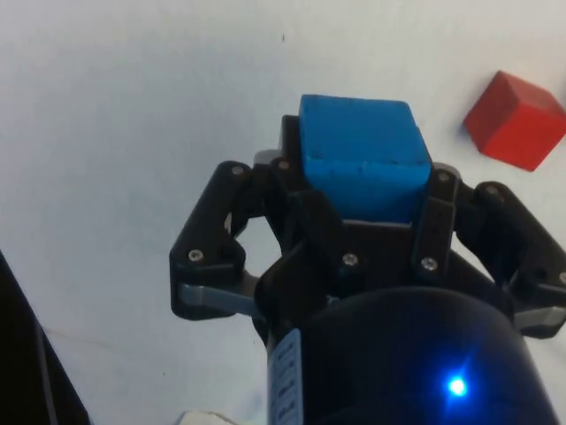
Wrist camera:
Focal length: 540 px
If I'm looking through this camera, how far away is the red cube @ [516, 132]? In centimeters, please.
39.7 cm, roughly.
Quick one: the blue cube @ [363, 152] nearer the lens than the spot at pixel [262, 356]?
yes
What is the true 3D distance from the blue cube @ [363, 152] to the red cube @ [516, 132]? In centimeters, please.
Estimated: 26.1 cm.
